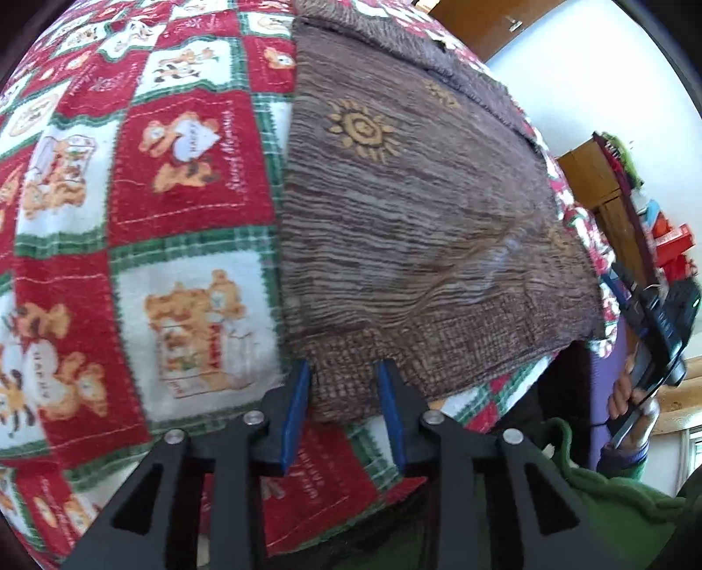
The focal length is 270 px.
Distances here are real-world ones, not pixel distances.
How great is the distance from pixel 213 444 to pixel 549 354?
21.7 cm

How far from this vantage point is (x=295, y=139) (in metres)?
0.12

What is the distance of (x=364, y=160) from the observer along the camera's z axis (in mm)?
140

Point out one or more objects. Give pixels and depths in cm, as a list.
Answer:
- brown ribbed knit garment (395, 219): 14.1 cm

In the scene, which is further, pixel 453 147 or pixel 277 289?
pixel 453 147

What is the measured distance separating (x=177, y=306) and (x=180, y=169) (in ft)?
0.21

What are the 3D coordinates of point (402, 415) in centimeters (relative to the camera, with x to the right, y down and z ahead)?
(1.8, 3.7, 8.1)

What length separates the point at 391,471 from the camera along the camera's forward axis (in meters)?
0.11

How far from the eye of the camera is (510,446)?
0.06 metres

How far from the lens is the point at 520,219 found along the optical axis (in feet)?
0.67

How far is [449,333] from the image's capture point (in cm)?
13.2

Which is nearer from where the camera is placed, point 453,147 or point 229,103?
point 229,103

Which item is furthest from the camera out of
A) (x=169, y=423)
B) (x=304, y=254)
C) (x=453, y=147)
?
(x=453, y=147)

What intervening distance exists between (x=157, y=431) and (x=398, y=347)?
11.2cm

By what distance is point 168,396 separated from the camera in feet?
0.28

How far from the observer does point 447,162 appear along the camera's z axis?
0.581 ft

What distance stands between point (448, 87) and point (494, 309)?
0.914 ft

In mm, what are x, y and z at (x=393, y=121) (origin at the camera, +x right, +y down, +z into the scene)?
(34, -129, 160)
